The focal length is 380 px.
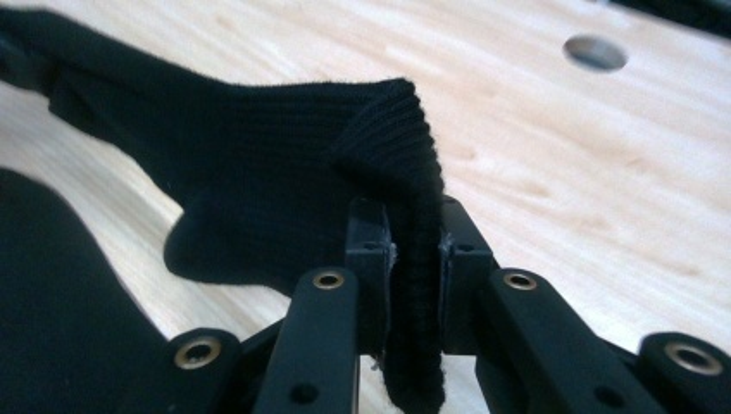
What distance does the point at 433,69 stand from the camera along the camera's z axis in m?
0.29

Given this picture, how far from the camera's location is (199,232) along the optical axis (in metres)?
0.17

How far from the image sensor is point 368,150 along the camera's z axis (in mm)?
94

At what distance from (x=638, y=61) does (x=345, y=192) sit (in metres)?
0.32

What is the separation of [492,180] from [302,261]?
0.477 ft

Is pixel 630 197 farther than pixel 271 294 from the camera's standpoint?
Yes

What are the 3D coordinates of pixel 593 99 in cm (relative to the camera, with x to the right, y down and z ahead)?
(17.2, -8.0, 27.9)

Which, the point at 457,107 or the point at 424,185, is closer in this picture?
the point at 424,185

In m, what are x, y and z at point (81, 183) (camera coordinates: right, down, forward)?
(-0.174, -0.014, 0.228)

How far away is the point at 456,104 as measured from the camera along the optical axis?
10.72 inches

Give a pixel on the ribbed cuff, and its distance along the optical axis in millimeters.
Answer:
(416, 285), 83 millimeters

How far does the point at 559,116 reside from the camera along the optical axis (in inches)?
10.54

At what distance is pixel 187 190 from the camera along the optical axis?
168 mm

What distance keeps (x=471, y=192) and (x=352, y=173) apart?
146 mm

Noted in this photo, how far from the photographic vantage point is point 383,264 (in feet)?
0.25

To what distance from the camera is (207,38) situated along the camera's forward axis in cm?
31.5

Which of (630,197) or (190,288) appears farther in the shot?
(630,197)

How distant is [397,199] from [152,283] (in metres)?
0.16
